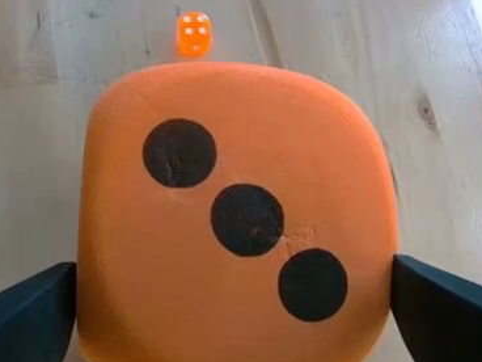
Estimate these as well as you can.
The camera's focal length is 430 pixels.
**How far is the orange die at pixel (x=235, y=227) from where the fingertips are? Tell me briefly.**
The orange die at pixel (x=235, y=227) sits 18 mm from the gripper's fingertips.

